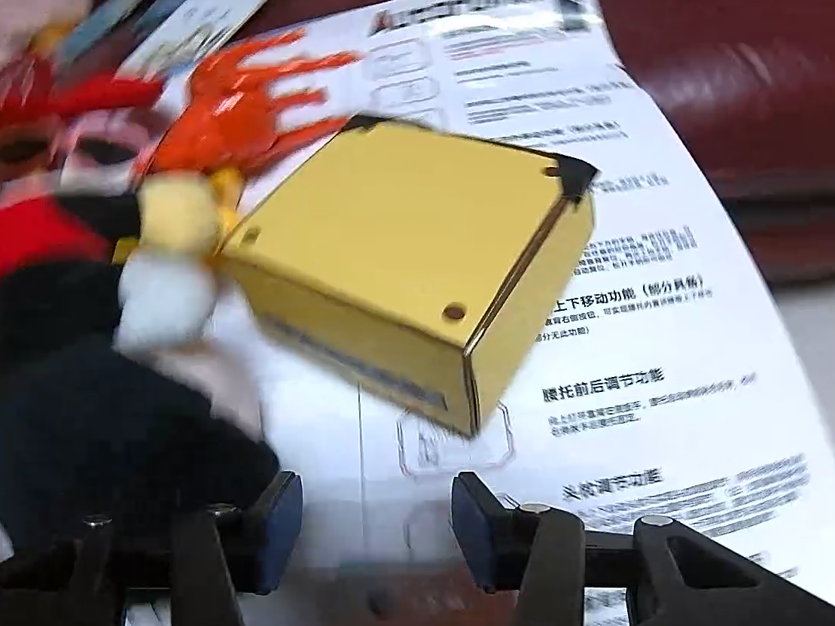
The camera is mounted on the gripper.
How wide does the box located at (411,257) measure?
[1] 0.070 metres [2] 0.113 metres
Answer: [2]
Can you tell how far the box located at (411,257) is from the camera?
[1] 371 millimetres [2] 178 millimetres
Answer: [2]
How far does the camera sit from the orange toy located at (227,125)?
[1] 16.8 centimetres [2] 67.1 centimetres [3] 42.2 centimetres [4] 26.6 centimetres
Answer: [4]
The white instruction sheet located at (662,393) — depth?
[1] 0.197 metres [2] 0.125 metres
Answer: [1]
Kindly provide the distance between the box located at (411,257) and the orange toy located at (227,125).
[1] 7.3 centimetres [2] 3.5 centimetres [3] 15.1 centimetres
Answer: [3]
